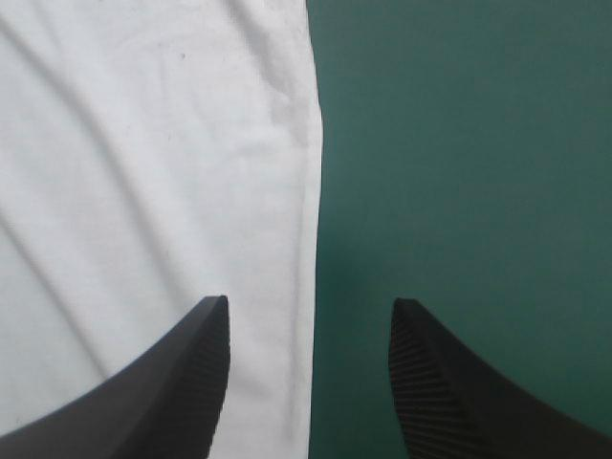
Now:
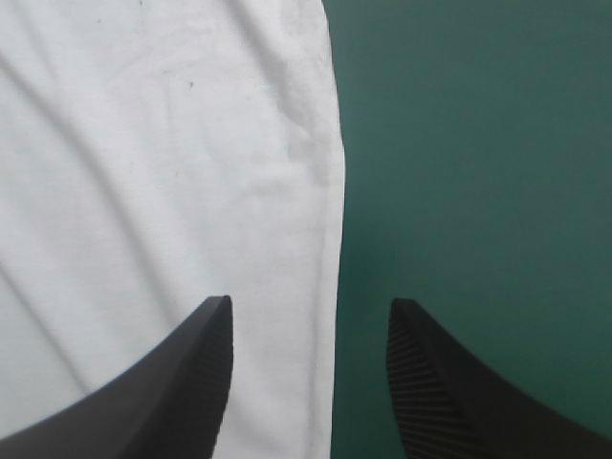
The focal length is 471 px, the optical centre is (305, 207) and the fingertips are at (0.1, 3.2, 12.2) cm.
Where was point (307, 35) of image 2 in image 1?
[287, 9]
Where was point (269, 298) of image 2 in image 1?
[254, 252]
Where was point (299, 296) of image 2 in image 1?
[282, 250]
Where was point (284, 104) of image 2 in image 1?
[267, 73]
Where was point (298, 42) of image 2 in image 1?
[279, 15]
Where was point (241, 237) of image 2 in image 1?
[228, 195]
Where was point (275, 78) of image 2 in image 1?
[259, 49]
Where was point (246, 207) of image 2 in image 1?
[232, 166]
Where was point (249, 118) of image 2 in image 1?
[235, 85]
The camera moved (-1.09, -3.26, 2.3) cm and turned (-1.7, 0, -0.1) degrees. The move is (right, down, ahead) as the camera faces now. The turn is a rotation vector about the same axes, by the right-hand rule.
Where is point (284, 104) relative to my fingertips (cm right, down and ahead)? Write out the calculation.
Same point in image 1: (267, 73)
Lens distortion: small
Without the rotation = (267, 73) rotated by (1.7, 0, 0.1) degrees = (267, 58)
Parallax in y = 58 - 104 = -46 px
Pixels from centre = 58 - 207 = -149 px
Depth = (focal length * move down - pixels from centre * move ahead) / parallax = (471 * (-3.26) - (-149) * 2.3) / (-46) = (-1535.46 - (-342.7)) / (-46) = -1192.76 / (-46) = 25.9 cm
Right of the camera = (x - centre x) * depth / focal length = (284 - 305) * 25.9 / 471 = -1.2 cm
Down from the camera = (y - centre y) * depth / focal length = (104 - 207) * 25.9 / 471 = -5.7 cm
From the fingertips = (right, down, depth) - fingertips = (-1.2, -5.7, 25.9) - (0.1, 3.2, 12.2) = (-1.3, -8.9, 13.7) cm
Between the fingers? no
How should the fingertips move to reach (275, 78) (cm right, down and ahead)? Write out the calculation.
Same point in image 1: (259, 49)
Lens distortion: small
Without the rotation = (259, 49) rotated by (1.7, 0, 0.1) degrees = (259, 33)
Parallax in y = 33 - 78 = -45 px
Pixels from centre = 33 - 207 = -174 px
Depth = (focal length * move down - pixels from centre * move ahead) / parallax = (471 * (-3.26) - (-174) * 2.3) / (-45) = (-1535.46 - (-400.2)) / (-45) = -1135.26 / (-45) = 25.2 cm
Right of the camera = (x - centre x) * depth / focal length = (275 - 305) * 25.2 / 471 = -1.6 cm
Down from the camera = (y - centre y) * depth / focal length = (78 - 207) * 25.2 / 471 = -6.9 cm
From the fingertips = (right, down, depth) - fingertips = (-1.6, -6.9, 25.2) - (0.1, 3.2, 12.2) = (-1.7, -10.1, 13.0) cm
Between the fingers? no
